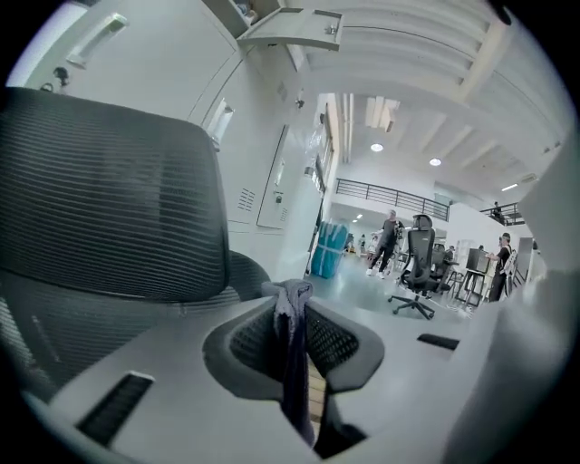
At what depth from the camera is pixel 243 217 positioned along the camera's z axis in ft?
1.462

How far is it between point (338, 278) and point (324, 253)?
574mm

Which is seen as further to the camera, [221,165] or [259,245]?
[259,245]

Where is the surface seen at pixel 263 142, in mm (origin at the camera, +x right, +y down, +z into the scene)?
(-83, -296, 423)

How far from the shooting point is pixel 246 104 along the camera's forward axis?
30.1 centimetres

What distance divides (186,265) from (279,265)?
28.35 inches

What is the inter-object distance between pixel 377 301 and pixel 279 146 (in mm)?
2059

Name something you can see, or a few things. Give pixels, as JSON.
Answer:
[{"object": "small grey-purple cloth", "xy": [294, 381]}]

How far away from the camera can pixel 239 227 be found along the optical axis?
1.442 feet

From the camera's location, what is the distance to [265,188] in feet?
1.702

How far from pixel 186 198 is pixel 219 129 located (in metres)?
0.279

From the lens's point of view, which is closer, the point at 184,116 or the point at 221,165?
the point at 184,116

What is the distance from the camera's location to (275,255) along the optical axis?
756 millimetres

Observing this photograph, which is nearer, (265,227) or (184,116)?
(184,116)

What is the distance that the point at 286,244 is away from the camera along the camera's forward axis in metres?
0.828

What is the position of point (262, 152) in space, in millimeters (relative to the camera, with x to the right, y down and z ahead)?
(-87, -264, 437)

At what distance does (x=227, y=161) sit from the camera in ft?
1.051

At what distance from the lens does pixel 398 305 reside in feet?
4.653
